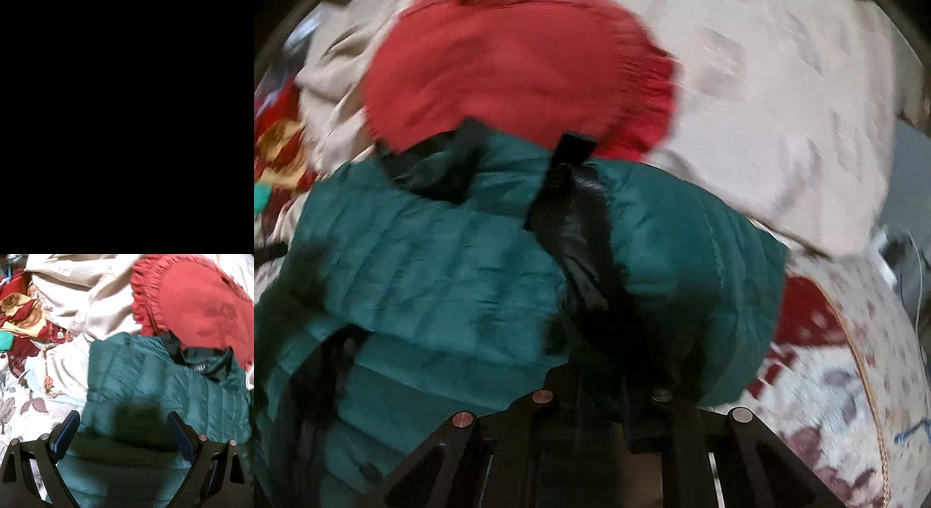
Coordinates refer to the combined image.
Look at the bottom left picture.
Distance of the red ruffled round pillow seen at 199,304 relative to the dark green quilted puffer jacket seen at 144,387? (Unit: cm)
roughly 20.4 centimeters
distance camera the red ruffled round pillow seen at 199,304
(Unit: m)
roughly 0.175 meters
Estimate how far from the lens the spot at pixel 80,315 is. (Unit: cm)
roughly 25.7 centimeters
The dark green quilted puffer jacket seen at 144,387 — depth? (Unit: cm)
roughly 18.9 centimeters
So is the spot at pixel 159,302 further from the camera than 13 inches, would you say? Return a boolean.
false
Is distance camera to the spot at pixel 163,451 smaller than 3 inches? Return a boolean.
false
